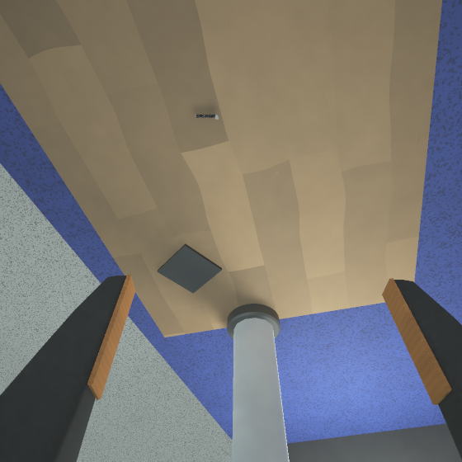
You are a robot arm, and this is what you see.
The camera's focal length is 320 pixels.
How far does the arm still need to advance before the fingertips are even with the bolt at (208, 115)? In centimeters, please.
26.4

Sideways move to line up with the bolt at (208, 115), please. In centimeters, please. Count right as positive.
-3.7

how far is the spot at pixel (365, 155) away from the gripper tips
In centimeters, please.
31.2

For the next grasp on the tile at (189, 269), shift left or shift right?
left

